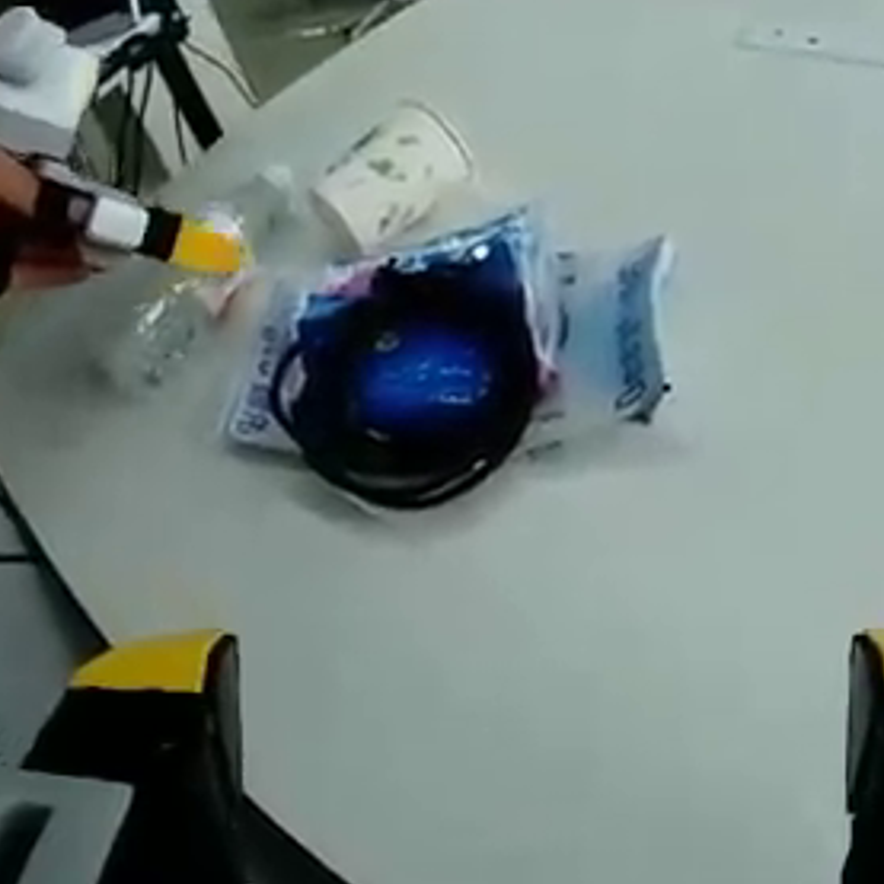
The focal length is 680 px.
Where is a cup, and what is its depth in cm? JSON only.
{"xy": [390, 177], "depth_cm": 35.8}
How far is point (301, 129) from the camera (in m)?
0.560
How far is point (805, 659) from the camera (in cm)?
18.4
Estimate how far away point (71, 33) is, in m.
0.539
